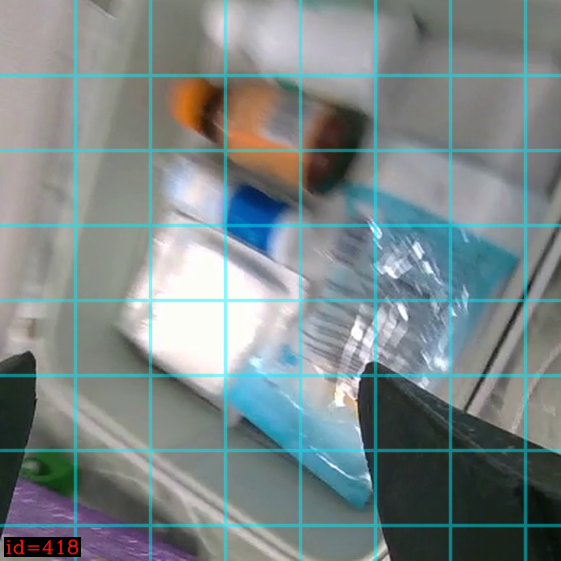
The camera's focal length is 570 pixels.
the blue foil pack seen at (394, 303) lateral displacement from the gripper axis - 9.1 cm to the right
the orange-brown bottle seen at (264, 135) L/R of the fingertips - right
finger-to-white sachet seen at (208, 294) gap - 18.5 cm
